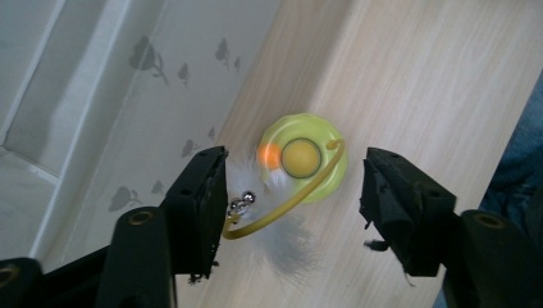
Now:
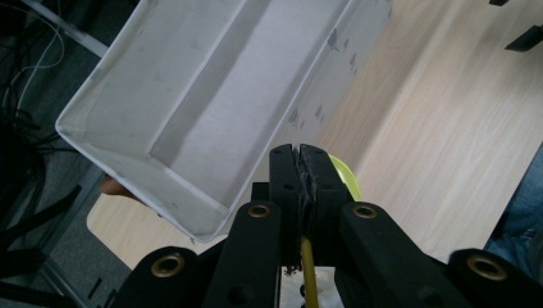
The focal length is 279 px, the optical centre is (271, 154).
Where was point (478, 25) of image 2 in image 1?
out of view
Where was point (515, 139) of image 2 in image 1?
[509, 65]
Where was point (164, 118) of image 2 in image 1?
[14, 90]
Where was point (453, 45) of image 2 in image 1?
out of view
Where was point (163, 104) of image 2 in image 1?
[0, 68]
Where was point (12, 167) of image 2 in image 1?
out of view
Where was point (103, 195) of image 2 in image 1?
out of view
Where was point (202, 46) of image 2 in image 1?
out of view
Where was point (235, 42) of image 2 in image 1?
out of view
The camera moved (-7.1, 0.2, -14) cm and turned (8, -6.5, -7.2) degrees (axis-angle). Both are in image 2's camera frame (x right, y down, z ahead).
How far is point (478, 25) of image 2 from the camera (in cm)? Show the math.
Same point in image 1: out of view, so can't triangulate
Estimated depth ≈ 45.5 cm
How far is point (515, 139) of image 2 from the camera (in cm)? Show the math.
Same point in image 1: (509, 65)
Lens distortion: small
With the camera's turn undone = (509, 65) rotated by (-8, 6.5, 7.2) degrees = (570, 133)
Disparity in x = 570 − 515 = 55 px
Pixels from centre = 570 − 271 = 299 px
Depth = (focal length × move right − pixels from centre × move ahead) / disparity = (279 × (-7.1) − 299 × (-14)) / 55 = (-1980.9 − (-4186)) / 55 = 2205.1 / 55 = 40.1 cm
